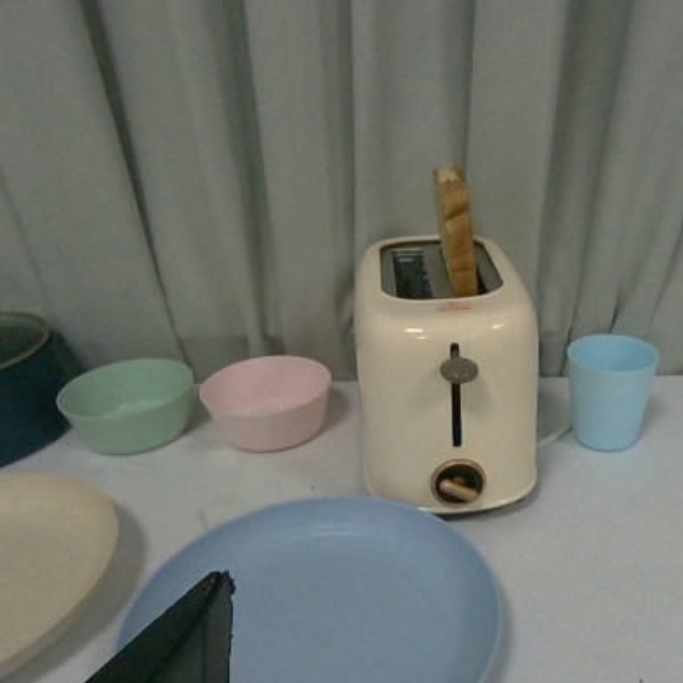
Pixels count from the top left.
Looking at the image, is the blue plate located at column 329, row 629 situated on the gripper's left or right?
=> Left.
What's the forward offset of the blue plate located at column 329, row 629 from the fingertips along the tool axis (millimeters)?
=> 232 millimeters.
